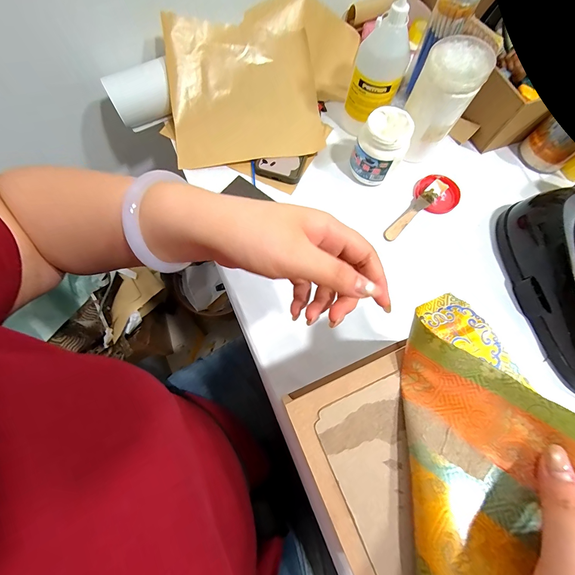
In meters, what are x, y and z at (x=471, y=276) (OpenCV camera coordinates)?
(0.288, -0.017, 0.444)

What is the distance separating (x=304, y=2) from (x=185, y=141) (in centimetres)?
31.6

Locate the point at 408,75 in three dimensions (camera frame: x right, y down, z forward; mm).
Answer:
(220, -385, 516)

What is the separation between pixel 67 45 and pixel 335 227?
41.2 cm

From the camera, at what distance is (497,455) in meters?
0.199

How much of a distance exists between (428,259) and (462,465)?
1.044 feet

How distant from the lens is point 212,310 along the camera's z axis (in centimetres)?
88.0

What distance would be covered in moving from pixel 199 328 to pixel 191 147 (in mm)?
770

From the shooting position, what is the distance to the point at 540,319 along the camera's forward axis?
1.297ft

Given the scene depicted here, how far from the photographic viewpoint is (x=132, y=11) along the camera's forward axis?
1.210 feet

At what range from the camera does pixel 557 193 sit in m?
0.410

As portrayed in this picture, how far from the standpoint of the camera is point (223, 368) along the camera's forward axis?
0.539 m

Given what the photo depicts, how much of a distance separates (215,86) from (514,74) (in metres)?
0.477

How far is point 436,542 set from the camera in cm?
18.5

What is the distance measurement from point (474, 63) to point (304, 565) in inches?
28.77

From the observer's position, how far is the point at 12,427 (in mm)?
154

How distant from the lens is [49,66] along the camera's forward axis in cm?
38.2

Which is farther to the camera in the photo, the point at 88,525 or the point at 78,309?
the point at 78,309

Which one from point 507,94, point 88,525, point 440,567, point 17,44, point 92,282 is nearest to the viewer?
point 88,525

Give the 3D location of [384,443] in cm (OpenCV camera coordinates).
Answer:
(7.8, 12.4, 22.6)

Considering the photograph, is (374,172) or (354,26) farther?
(354,26)

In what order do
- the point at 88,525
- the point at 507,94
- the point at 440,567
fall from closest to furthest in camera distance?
1. the point at 88,525
2. the point at 440,567
3. the point at 507,94

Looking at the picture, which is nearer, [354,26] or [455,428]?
[455,428]
